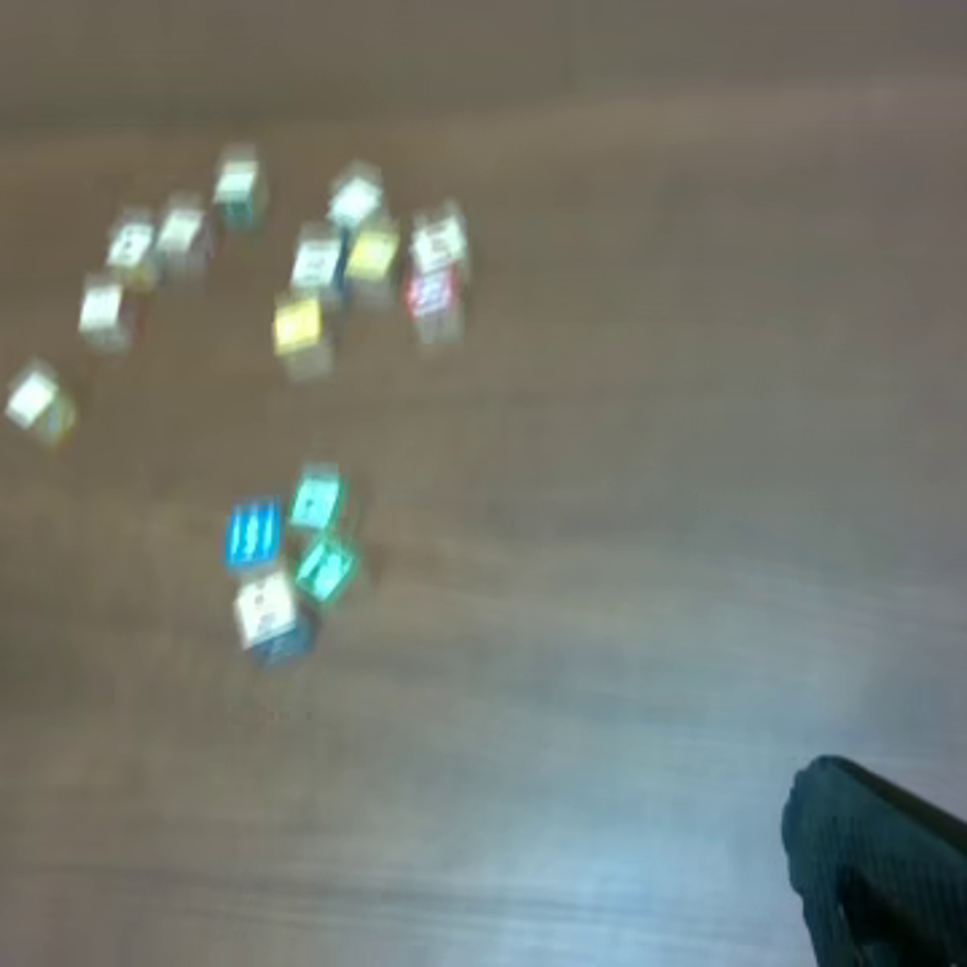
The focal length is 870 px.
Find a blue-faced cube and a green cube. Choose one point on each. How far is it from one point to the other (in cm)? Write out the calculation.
Blue-faced cube: pixel (253, 525), depth: about 49.1 cm
Green cube: pixel (318, 498), depth: about 48.8 cm
Gap across the image: about 3.9 cm
Depth gap = 49.1 - 48.8 = 0.3 cm
Total distance = sqrt(gap across the image^2 + depth gap^2) = sqrt(3.9^2 + 0.3^2) = 3.9 cm
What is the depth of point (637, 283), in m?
0.541
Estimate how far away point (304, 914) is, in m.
0.407
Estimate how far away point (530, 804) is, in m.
0.404
